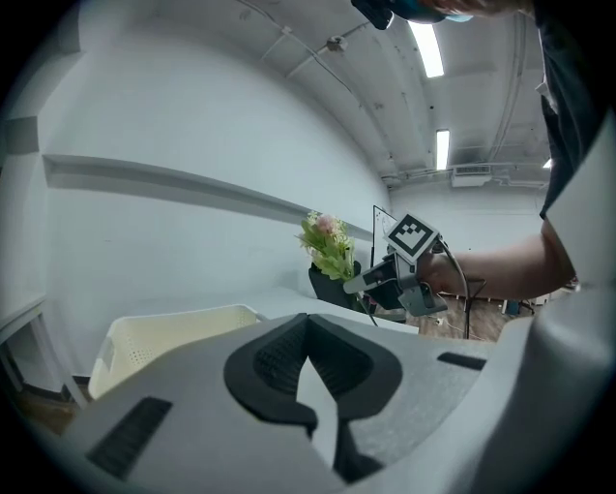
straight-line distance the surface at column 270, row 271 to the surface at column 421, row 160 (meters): 4.08
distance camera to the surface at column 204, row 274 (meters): 0.87
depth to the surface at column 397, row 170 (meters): 3.18
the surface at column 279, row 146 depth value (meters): 1.14
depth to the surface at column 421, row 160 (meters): 2.68
